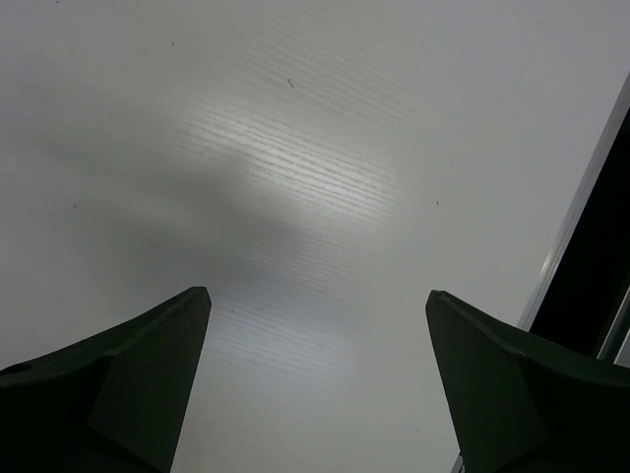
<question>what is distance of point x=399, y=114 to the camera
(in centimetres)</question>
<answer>27.1 cm.</answer>
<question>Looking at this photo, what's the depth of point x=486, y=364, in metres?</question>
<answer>0.095 m.</answer>
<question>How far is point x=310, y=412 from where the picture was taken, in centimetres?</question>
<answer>30.2 cm.</answer>
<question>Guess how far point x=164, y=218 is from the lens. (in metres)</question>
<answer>0.250 m.</answer>
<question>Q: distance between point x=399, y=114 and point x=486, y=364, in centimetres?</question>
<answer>21.3 cm.</answer>
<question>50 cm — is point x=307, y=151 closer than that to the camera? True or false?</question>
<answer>True.</answer>
